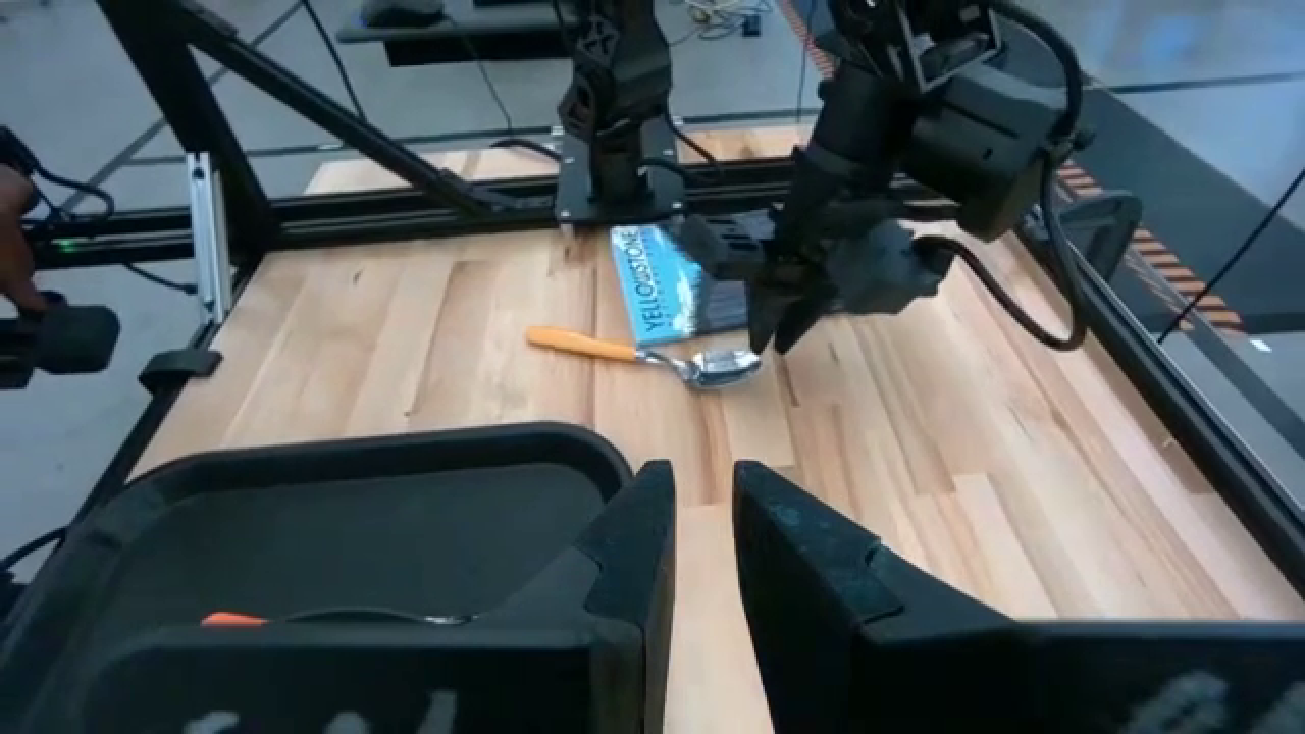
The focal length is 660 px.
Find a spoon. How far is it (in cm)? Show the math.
Pixel: (718, 368)
Edges: (557, 350), (756, 372)
Size in the image = √((756 − 557)² + (372 − 350)²) = 200 px
Actual size ≈ 16.0 cm
Depth = focal length × actual size / size in the image = 660 × 16.0 / 200 = 52.8 cm
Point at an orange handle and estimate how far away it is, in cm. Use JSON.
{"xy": [551, 337], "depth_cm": 53.8}
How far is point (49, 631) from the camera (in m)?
0.37
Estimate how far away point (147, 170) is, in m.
2.63
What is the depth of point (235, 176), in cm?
60.1
